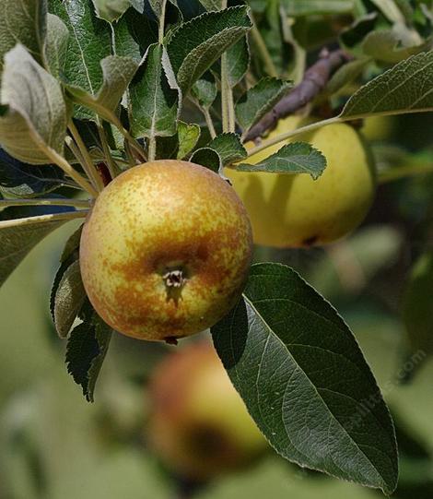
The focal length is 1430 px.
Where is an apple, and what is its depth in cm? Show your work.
Pixel: (165, 251)
Endpoints: (126, 334), (204, 168)
Span in pixels = sqrt((204 - 126)^2 + (334 - 168)^2) = 183 px
Physical span: about 5.7 cm
Distance = focal length * physical span / span in pixels = 1430 * 5.7 / 183 = 44.5 cm
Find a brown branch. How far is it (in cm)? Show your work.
Pixel: (301, 91)
Endpoints: (245, 141), (345, 52)
Span in pixels = sqrt((345 - 245)^2 + (141 - 52)^2) = 134 px
Physical span: about 5.6 cm
Distance = focal length * physical span / span in pixels = 1430 * 5.6 / 134 = 59.8 cm
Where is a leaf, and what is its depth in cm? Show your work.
Pixel: (308, 380)
Endpoints: (247, 284), (385, 493)
Span in pixels = sqrt((385 - 247)^2 + (493 - 284)^2) = 250 px
Physical span: about 8.8 cm
Distance = focal length * physical span / span in pixels = 1430 * 8.8 / 250 = 50.3 cm
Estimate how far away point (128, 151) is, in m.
0.490
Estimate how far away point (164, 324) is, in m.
0.448
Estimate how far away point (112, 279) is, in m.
0.444
